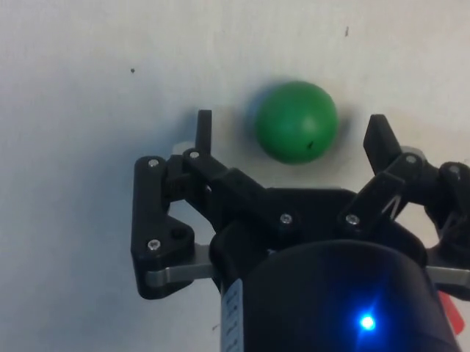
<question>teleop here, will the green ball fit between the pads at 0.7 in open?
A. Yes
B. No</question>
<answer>B</answer>
